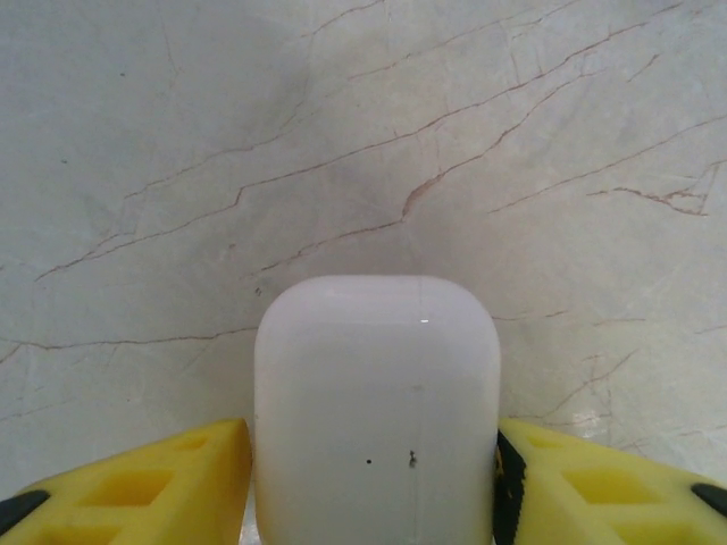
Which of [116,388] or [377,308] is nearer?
[377,308]

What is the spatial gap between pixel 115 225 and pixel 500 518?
0.321 ft

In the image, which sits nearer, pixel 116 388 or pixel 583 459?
pixel 583 459

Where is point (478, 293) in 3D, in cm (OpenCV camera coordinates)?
(2.5, 0.4, 9.2)

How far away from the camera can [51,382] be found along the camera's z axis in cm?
10.0

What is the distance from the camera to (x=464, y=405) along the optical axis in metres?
0.08

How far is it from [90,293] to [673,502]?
0.367 ft

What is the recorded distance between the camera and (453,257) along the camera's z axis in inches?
3.60

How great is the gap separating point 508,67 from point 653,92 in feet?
0.09

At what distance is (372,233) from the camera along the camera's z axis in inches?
3.64

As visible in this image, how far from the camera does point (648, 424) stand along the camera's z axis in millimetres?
91

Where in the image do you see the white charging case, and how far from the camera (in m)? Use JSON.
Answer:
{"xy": [375, 387], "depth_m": 0.076}

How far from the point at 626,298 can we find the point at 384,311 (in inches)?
2.01

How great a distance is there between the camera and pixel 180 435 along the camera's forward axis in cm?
8.1

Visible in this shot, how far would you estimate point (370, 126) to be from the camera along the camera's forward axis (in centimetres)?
9.1

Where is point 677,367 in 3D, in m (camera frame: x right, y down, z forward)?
(0.065, 0.019, 0.090)

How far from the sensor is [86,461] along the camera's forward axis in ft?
0.33
